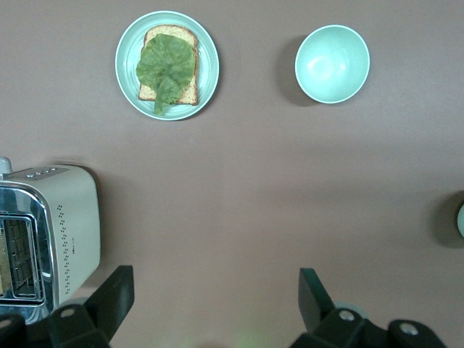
Along the camera's viewing axis, the bowl at (332, 61) is 55 centimetres out.
For the bowl at (332, 61), the width is 13 centimetres.
The estimated depth of the toaster from the camera is 45 centimetres.
